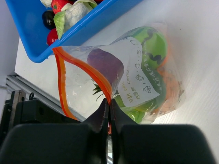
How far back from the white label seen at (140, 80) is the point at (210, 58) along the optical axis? Roughly 9.2 centimeters.
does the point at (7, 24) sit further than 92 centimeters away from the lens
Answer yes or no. No.
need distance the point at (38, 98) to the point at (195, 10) That's roughly 60.4 centimeters.
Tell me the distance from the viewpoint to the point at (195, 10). About 30.3 centimeters.
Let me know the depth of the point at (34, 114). Around 11.4 centimeters.
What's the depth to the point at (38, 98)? Estimated at 55.6 centimeters.
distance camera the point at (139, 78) Depth: 21.0 centimeters.
